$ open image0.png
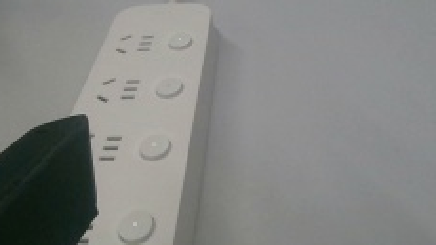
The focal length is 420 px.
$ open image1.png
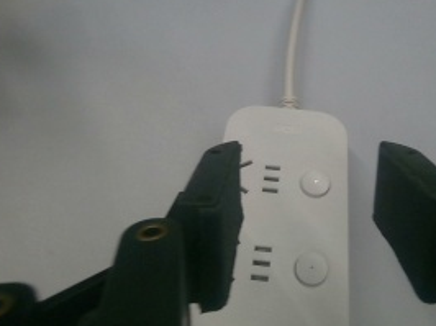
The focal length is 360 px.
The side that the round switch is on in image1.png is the right.
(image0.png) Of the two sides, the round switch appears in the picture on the left.
